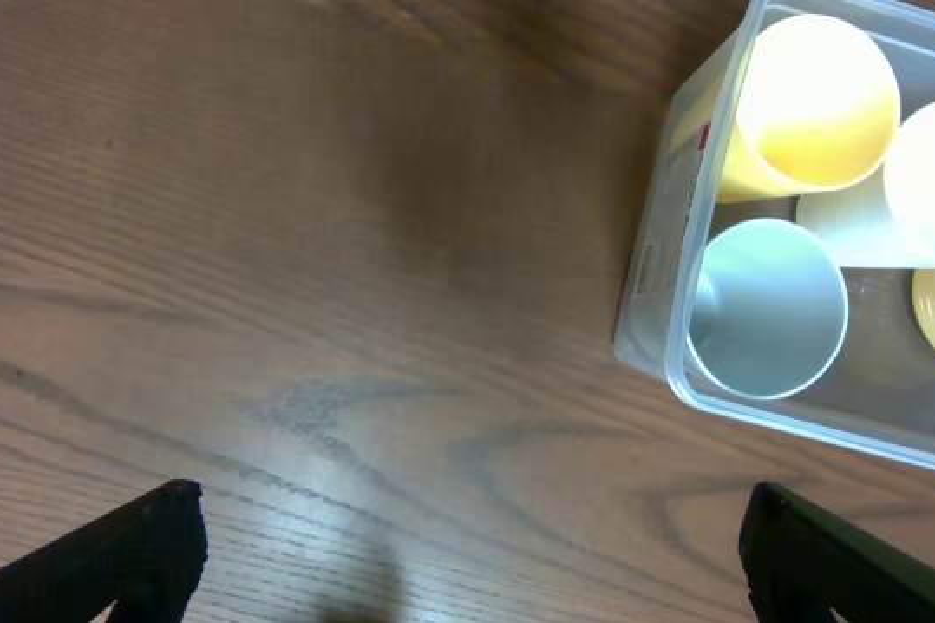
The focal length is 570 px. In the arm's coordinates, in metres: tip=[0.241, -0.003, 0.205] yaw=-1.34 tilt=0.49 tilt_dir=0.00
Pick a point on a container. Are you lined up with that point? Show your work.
Container: pixel (895, 405)
Spot straight below the gripper: (415, 381)
Gap right in the picture ~ 0.290 m
Gap up in the picture ~ -0.014 m
Picture right, in the arm's axes = (cos(yaw), sin(yaw)) = (cos(-1.34), sin(-1.34)) = (0.229, -0.973)
Picture up, in the arm's axes = (-sin(yaw), cos(yaw)) = (0.973, 0.229)
Move = gap right * picture right + gap up * picture up = 0.290 * (0.229, -0.973) + (-0.014) * (0.973, 0.229) = (0.053, -0.285) m
Goal = tip + move = (0.241, -0.003) + (0.053, -0.285) = (0.294, -0.288) m
Distance to move = sqrt(0.053**2 + (-0.285)**2) = 0.290 m
Lined up (within 0.02 m)? 0.290 >= 0.02, so no
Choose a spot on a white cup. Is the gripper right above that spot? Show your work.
White cup: pixel (767, 328)
Spot straight below the gripper: (415, 381)
Gap right in the picture ~ 0.171 m
Gap up in the picture ~ 0.032 m
Picture right, in the arm's axes = (cos(yaw), sin(yaw)) = (cos(-1.34), sin(-1.34)) = (0.229, -0.973)
Picture up, in the arm's axes = (-sin(yaw), cos(yaw)) = (0.973, 0.229)
Move = gap right * picture right + gap up * picture up = 0.171 * (0.229, -0.973) + 0.032 * (0.973, 0.229) = (0.070, -0.159) m
Goal = tip + move = (0.241, -0.003) + (0.070, -0.159) = (0.311, -0.162) m
Distance to move = sqrt(0.070**2 + (-0.159)**2) = 0.174 m
Lined up (within 0.02 m)? 0.174 >= 0.02, so no
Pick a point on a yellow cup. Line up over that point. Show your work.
Yellow cup: pixel (817, 113)
Spot straight below the gripper: (415, 381)
Gap right in the picture ~ 0.185 m
Gap up in the picture ~ 0.134 m
Picture right, in the arm's axes = (cos(yaw), sin(yaw)) = (cos(-1.34), sin(-1.34)) = (0.229, -0.973)
Picture up, in the arm's axes = (-sin(yaw), cos(yaw)) = (0.973, 0.229)
Move = gap right * picture right + gap up * picture up = 0.185 * (0.229, -0.973) + 0.134 * (0.973, 0.229) = (0.173, -0.149) m
Goal = tip + move = (0.241, -0.003) + (0.173, -0.149) = (0.414, -0.152) m
Distance to move = sqrt(0.173**2 + (-0.149)**2) = 0.228 m
Lined up before the move (within 0.02 m)? 0.228 >= 0.02, so no
